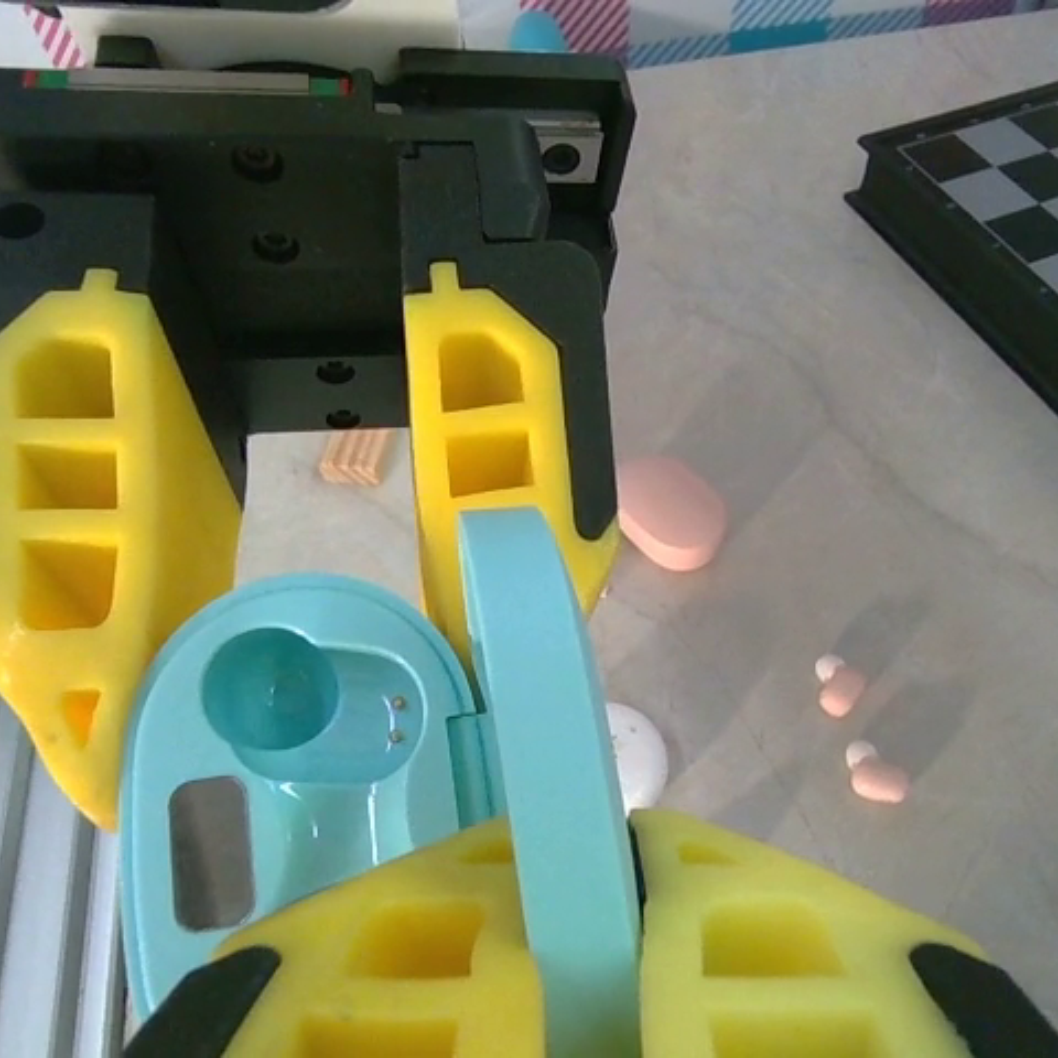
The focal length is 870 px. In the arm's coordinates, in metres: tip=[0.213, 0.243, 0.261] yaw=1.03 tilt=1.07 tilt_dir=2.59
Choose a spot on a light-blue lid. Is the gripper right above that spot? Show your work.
Light-blue lid: at (541, 726)
Spot straight below the gripper: (594, 858)
Gap right in the image ≈ -0.005 m
Gap up in the image ≈ 0.001 m
Image right, in the arm's axes = (cos(yaw), sin(yaw)) = (cos(1.03), sin(1.03)) = (0.515, 0.857)
Image up, in the arm's axes = (-sin(yaw), cos(yaw)) = (-0.857, 0.515)
Move = gap right * image right + gap up * image up = -0.005 * (0.515, 0.857) + 0.001 * (-0.857, 0.515) = (-0.003, -0.004) m
Target = tip + move = (0.213, 0.243) + (-0.003, -0.004) = (0.210, 0.239) m
Length of the move = sqrt((-0.003)^2 + (-0.004)^2) = 0.005 m
Lined up (within 0.02 m)? 0.005 < 0.02, so yes
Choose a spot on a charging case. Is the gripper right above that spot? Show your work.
Charging case: at (307, 772)
Spot straight below the gripper: (594, 858)
Gap right in the image ≈ -0.032 m
Gap up in the image ≈ 0.009 m
Image right, in the arm's axes = (cos(yaw), sin(yaw)) = (cos(1.03), sin(1.03)) = (0.515, 0.857)
Image up, in the arm's axes = (-sin(yaw), cos(yaw)) = (-0.857, 0.515)
Move = gap right * image right + gap up * image up = -0.032 * (0.515, 0.857) + 0.009 * (-0.857, 0.515) = (-0.024, -0.023) m
Target = tip + move = (0.213, 0.243) + (-0.024, -0.023) = (0.189, 0.220) m
Length of the move = sqrt((-0.024)^2 + (-0.023)^2) = 0.033 m
Lined up (within 0.02 m)? 0.033 >= 0.02, so no
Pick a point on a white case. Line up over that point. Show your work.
White case: at (640, 752)
Spot straight below the gripper: (594, 858)
Gap right in the image ≈ 0.024 m
Gap up in the image ≈ 0.100 m
Image right, in the arm's axes = (cos(yaw), sin(yaw)) = (cos(1.03), sin(1.03)) = (0.515, 0.857)
Image up, in the arm's axes = (-sin(yaw), cos(yaw)) = (-0.857, 0.515)
Move = gap right * image right + gap up * image up = 0.024 * (0.515, 0.857) + 0.100 * (-0.857, 0.515) = (-0.073, 0.072) m
Target = tip + move = (0.213, 0.243) + (-0.073, 0.072) = (0.140, 0.315) m
Length of the move = sqrt((-0.073)^2 + 0.072^2) = 0.103 m
Lined up before moving (within 0.02 m)? 0.103 >= 0.02, so no
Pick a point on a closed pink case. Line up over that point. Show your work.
Closed pink case: at (671, 512)
Spot straight below the gripper: (594, 858)
Gap right in the image ≈ 0.042 m
Gap up in the image ≈ 0.210 m
Image right, in the arm's axes = (cos(yaw), sin(yaw)) = (cos(1.03), sin(1.03)) = (0.515, 0.857)
Image up, in the arm's axes = (-sin(yaw), cos(yaw)) = (-0.857, 0.515)
Move = gap right * image right + gap up * image up = 0.042 * (0.515, 0.857) + 0.210 * (-0.857, 0.515) = (-0.158, 0.144) m
Target = tip + move = (0.213, 0.243) + (-0.158, 0.144) = (0.055, 0.387) m
Length of the move = sqrt((-0.158)^2 + 0.144^2) = 0.214 m
Lined up before moving (within 0.02 m)? 0.214 >= 0.02, so no
